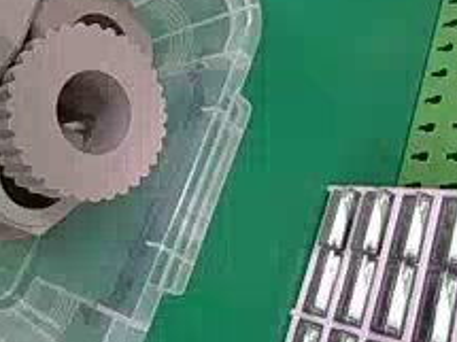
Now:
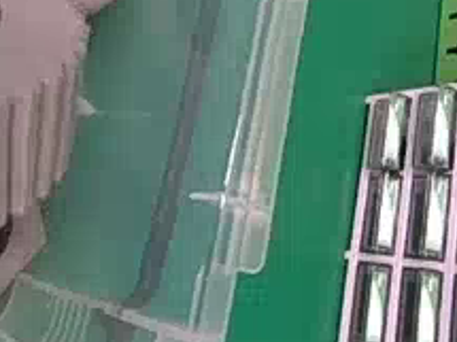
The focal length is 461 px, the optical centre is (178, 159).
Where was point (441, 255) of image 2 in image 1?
[359, 322]
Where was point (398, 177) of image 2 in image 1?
[340, 255]
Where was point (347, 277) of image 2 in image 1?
[289, 330]
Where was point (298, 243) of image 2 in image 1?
[250, 294]
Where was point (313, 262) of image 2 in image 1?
[260, 312]
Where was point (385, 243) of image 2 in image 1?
[321, 306]
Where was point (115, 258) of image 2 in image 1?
[99, 273]
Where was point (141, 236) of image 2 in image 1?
[116, 263]
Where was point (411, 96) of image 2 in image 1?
[360, 192]
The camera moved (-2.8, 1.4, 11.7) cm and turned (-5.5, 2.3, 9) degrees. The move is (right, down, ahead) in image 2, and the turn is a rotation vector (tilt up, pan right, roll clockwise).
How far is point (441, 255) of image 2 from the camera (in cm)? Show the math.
Same point in image 1: (359, 322)
Lens distortion: small
With the camera's turn undone = (359, 322) rotated by (5.5, -2.3, -9) degrees = (353, 244)
Shift in x = 353 - 441 = -88 px
Pixels from centre = 353 - 178 = 175 px
Depth = (focal length * move right - pixels from centre * move ahead) / shift = (461 * (-2.8) - 175 * 11.7) / (-88) = (-1290.8 - 2047.5) / (-88) = -3338.3 / (-88) = 37.9 cm
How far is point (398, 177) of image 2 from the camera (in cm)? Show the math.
Same point in image 1: (340, 255)
Lens distortion: small
With the camera's turn undone = (340, 255) rotated by (5.5, -2.3, -9) degrees = (327, 185)
Shift in x = 327 - 398 = -71 px
Pixels from centre = 327 - 178 = 149 px
Depth = (focal length * move right - pixels from centre * move ahead) / shift = (461 * (-2.8) - 149 * 11.7) / (-71) = (-1290.8 - 1743.3) / (-71) = -3034.1 / (-71) = 42.7 cm
